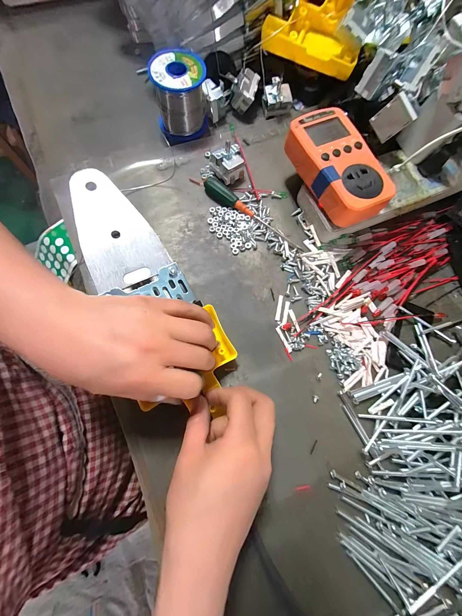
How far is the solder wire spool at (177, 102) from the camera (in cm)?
30.2
